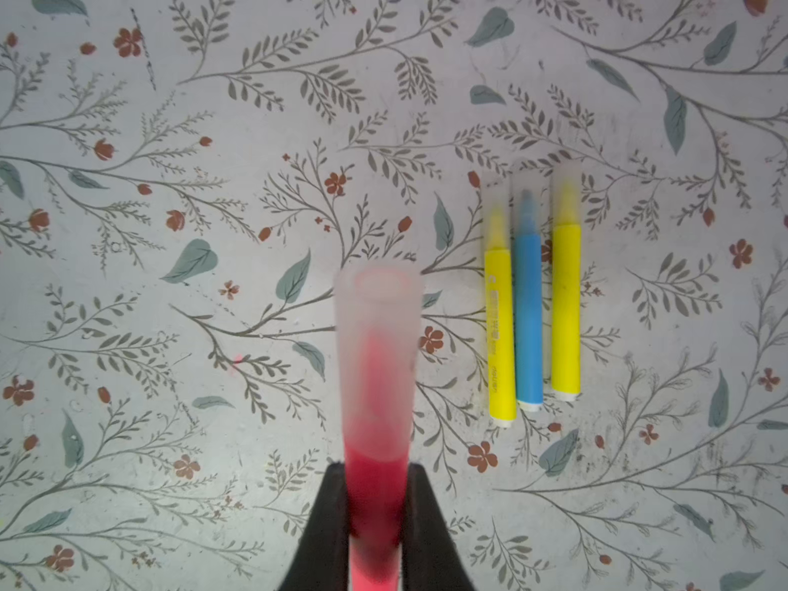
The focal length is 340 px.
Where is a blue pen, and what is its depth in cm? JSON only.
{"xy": [528, 316], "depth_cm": 19.7}
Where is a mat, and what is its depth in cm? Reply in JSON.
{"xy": [108, 364], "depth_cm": 19.8}
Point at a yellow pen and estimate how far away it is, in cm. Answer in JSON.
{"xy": [501, 334], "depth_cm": 19.6}
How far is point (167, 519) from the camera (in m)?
0.201
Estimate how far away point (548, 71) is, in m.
0.209
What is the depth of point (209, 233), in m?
0.200
